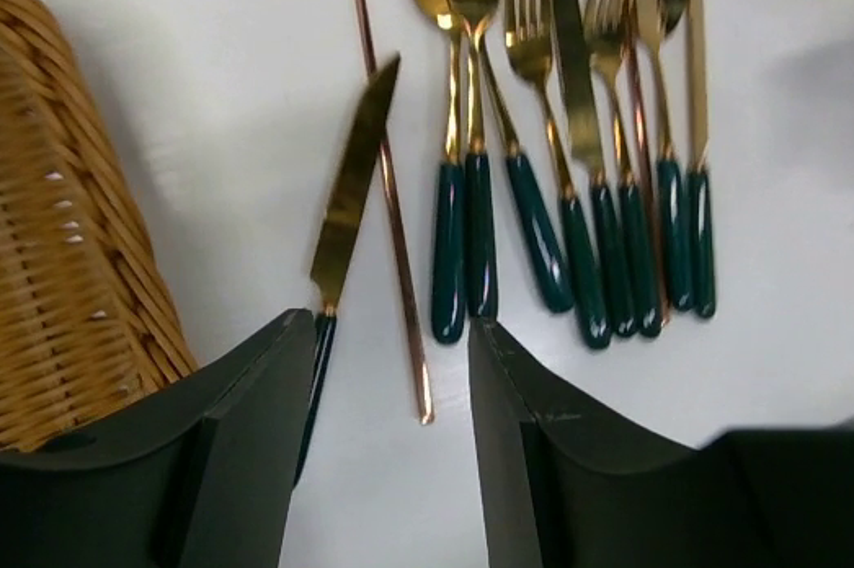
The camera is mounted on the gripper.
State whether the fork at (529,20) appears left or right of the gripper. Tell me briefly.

Measured against the claw, the fork at (529,20) lies right.

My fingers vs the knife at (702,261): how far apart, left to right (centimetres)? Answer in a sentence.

The side offset from the fingertips to the knife at (702,261) works out to 15.8cm to the right.

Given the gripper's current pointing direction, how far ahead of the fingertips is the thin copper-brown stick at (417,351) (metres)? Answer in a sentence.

Looking down the gripper's axis, the fingertips are behind the thin copper-brown stick at (417,351) by 0.073m.

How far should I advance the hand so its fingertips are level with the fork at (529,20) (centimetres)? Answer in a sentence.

For the fingertips to be even with the fork at (529,20), the arm must advance 19.2cm.

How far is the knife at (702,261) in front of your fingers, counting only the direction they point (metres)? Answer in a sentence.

The fingertips would draw even with the knife at (702,261) after a forward move of 0.129m.

